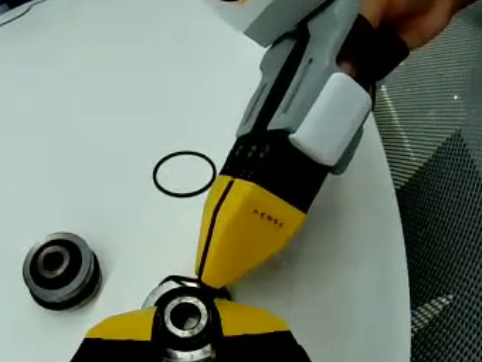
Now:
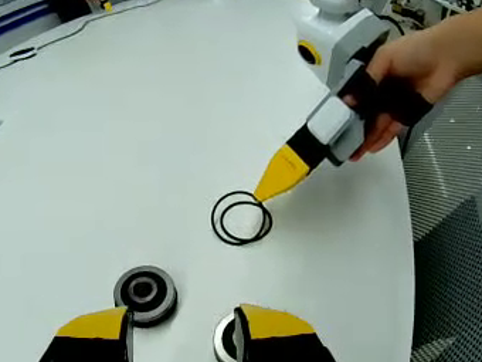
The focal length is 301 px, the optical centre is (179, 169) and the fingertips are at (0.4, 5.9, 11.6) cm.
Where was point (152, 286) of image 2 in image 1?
[64, 256]
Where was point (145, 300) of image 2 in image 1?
[55, 274]
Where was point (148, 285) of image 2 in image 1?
[59, 255]
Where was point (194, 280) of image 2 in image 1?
[127, 245]
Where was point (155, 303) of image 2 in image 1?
[68, 277]
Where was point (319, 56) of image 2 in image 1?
out of view
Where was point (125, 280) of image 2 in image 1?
[35, 251]
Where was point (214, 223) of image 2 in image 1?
[157, 180]
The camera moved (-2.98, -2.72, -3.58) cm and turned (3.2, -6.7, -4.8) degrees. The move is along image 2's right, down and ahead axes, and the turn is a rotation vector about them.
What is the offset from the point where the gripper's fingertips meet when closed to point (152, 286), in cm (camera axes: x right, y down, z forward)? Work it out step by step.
Match in image 1: (64, 256)
Lens distortion: too large to triangulate
Depth ~ 18.7 cm
Right of the camera ~ -1.8 cm
Down from the camera ~ 7.7 cm
Offset = (right, down, depth) - fingertips = (-1.8, 7.7, 18.7) - (0.4, 5.9, 11.6) = (-2.2, 1.8, 7.1) cm
If I closed now, would that point be between the fingertips? no
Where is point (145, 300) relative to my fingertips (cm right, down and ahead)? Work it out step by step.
Match in image 1: (55, 274)
Lens distortion: too large to triangulate
Depth ~ 17.9 cm
Right of the camera ~ -2.2 cm
Down from the camera ~ 8.4 cm
Offset = (right, down, depth) - fingertips = (-2.2, 8.4, 17.9) - (0.4, 5.9, 11.6) = (-2.6, 2.5, 6.3) cm
If I closed now, would that point be between the fingertips? no
